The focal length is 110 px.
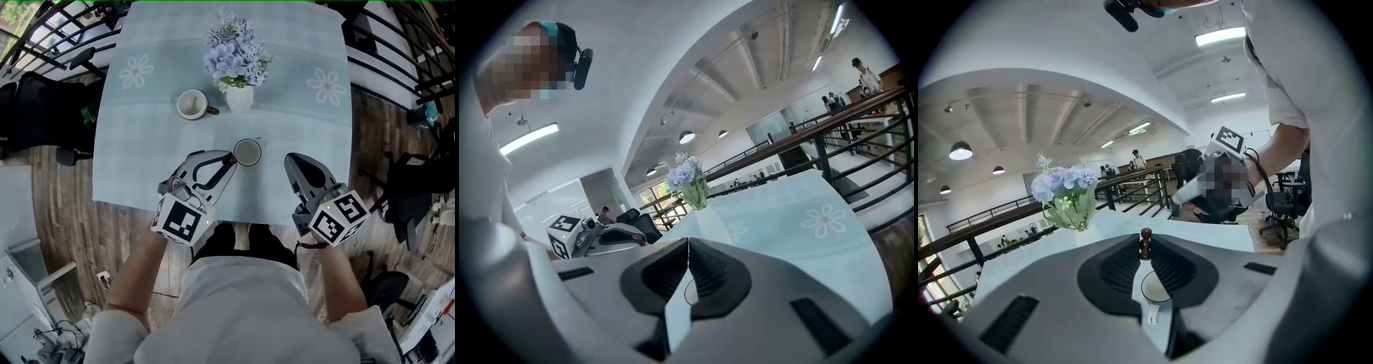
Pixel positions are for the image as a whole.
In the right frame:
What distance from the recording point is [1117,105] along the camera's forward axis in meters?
3.187

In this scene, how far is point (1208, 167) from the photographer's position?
0.177 m

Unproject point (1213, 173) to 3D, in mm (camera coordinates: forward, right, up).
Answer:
(173, 122, 14)

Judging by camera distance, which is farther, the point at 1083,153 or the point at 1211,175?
the point at 1083,153

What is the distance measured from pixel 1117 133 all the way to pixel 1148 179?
12.603ft

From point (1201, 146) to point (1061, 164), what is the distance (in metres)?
6.599

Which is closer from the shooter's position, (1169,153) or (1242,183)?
(1242,183)

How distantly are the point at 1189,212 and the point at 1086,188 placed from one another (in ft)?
7.482

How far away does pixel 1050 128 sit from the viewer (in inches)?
130.01

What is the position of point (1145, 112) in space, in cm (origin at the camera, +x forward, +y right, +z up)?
(199.3, 0.4, 142.6)

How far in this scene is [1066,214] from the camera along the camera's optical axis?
16.5cm

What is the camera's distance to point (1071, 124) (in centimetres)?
356.5

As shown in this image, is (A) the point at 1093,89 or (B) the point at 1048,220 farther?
(A) the point at 1093,89

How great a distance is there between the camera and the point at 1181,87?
2.823 metres

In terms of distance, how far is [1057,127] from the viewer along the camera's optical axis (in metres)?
3.374

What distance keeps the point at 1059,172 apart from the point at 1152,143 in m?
5.336

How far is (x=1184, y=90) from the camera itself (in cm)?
298.4
